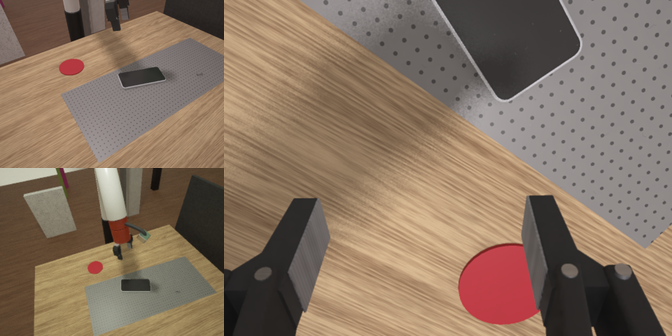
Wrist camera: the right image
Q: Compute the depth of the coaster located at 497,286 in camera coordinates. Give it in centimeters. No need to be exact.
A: 35 cm
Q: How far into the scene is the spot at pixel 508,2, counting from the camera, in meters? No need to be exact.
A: 0.25 m
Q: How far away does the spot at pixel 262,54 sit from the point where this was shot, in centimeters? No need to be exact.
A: 26 cm
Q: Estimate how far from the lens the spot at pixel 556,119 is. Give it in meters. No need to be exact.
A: 0.29 m
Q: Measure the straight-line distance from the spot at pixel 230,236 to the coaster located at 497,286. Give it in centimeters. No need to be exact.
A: 23 cm
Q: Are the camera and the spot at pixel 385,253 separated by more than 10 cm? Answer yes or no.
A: yes
